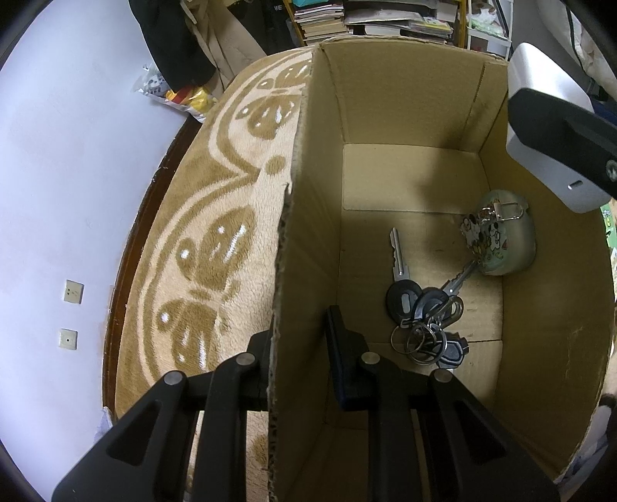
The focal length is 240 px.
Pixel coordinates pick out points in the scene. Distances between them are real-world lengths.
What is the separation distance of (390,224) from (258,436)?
0.686ft

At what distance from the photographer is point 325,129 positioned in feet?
0.398

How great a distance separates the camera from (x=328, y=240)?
0.133 m

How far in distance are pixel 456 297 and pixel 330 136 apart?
5.49 inches

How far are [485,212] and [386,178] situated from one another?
0.088 meters

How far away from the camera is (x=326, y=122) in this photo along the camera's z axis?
0.402ft

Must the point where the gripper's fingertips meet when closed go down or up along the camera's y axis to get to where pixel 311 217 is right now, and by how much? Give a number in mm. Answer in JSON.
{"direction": "up", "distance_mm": 49}

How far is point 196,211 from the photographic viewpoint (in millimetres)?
260

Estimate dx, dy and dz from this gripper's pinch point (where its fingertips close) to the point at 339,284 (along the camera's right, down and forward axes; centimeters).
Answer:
(2.5, -1.1, 4.1)

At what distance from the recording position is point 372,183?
0.611 ft

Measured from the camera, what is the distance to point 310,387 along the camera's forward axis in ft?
0.328

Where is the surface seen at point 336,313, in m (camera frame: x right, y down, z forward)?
(0.014, 0.029, 0.109)

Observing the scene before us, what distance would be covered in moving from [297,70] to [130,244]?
969 mm

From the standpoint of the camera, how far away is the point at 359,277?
0.170 metres

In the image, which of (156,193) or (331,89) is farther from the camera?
(156,193)

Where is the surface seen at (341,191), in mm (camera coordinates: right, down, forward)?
(28, -47, 181)

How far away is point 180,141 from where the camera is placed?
3.165ft

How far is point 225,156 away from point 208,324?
0.665 feet

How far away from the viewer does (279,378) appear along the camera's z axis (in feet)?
0.221

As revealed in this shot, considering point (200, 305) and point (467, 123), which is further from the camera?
point (200, 305)

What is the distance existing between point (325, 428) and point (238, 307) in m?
0.123

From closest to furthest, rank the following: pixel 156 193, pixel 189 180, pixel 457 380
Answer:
pixel 457 380
pixel 189 180
pixel 156 193

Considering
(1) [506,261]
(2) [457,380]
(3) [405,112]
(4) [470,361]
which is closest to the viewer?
(2) [457,380]

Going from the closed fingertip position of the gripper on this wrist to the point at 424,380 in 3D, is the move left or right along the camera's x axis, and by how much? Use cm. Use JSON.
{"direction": "right", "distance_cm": 4.2}

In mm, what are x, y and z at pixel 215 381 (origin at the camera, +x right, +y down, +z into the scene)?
(-28, 40, 62)

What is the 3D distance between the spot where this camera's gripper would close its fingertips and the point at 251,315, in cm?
7.8

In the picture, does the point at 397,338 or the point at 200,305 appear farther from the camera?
the point at 200,305
